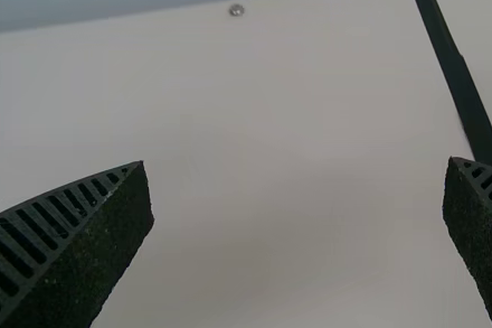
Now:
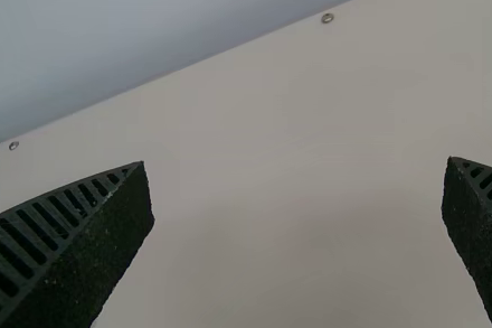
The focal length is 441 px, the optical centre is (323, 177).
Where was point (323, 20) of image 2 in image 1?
[231, 12]
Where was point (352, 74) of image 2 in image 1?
[255, 89]
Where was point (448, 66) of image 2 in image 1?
[361, 106]
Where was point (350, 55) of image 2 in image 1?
[255, 64]
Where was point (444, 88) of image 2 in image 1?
[353, 132]
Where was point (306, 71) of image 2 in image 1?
[202, 72]
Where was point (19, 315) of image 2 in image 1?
on the gripper
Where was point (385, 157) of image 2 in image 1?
[278, 203]
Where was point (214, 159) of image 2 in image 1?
[70, 164]
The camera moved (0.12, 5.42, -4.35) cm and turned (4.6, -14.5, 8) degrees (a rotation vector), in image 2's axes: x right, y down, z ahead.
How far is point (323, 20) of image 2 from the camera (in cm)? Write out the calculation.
Same point in image 1: (231, 12)
Lens distortion: small
With the camera's turn undone = (231, 12) rotated by (-4.6, 14.5, -8) degrees = (326, 61)
Shift in y = 61 - 20 = 41 px
Pixels from centre = 61 - 177 = -116 px
Depth = (focal length * move down - pixels from centre * move ahead) / shift = (441 * 5.42 - (-116) * (-4.35)) / 41 = (2390.22 - 504.6) / 41 = 1885.62 / 41 = 46.0 cm
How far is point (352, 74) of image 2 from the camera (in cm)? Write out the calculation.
Same point in image 1: (255, 89)
Lens distortion: small
With the camera's turn undone = (255, 89) rotated by (-4.6, 14.5, -8) degrees = (358, 128)
Shift in y = 128 - 74 = 54 px
Pixels from centre = 128 - 177 = -49 px
Depth = (focal length * move down - pixels from centre * move ahead) / shift = (441 * 5.42 - (-49) * (-4.35)) / 54 = (2390.22 - 213.15) / 54 = 2177.07 / 54 = 40.3 cm
